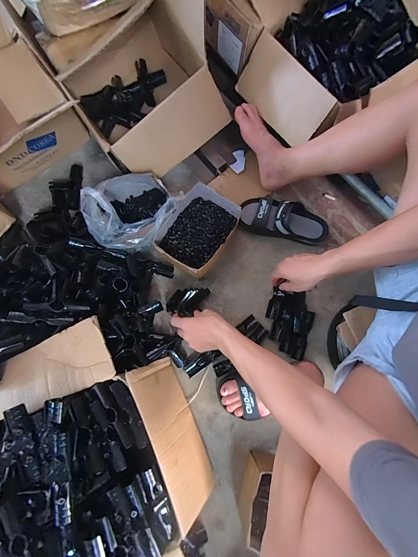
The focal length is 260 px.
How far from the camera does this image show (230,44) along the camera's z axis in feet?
2.325

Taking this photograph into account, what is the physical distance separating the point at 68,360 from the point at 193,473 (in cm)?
35.3

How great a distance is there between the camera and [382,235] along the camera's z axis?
41.5cm

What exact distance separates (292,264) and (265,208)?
21.1 centimetres

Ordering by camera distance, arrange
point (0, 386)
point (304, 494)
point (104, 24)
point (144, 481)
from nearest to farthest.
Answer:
point (304, 494) → point (144, 481) → point (0, 386) → point (104, 24)

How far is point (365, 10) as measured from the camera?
52.1cm

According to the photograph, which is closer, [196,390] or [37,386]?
[37,386]

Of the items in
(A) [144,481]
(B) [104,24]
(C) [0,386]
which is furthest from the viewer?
(B) [104,24]

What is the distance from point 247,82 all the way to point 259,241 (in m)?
0.420

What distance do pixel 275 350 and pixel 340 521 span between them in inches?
15.91

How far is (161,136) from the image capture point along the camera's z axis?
2.231ft

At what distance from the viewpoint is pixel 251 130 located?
0.682 meters

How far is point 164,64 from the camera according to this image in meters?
0.786

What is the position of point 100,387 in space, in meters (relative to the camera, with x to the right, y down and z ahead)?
(-0.214, 0.215, 0.509)

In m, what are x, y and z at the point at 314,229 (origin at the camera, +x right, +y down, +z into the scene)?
(0.293, -0.135, 0.715)

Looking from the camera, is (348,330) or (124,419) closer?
(124,419)

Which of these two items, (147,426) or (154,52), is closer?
(147,426)

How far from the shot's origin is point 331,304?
69.2 centimetres

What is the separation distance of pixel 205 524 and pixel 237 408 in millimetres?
259

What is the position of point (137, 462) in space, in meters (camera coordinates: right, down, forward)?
(-0.134, 0.342, 0.479)

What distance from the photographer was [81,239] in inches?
24.11

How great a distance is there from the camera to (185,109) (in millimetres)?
653

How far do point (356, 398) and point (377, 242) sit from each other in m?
0.277
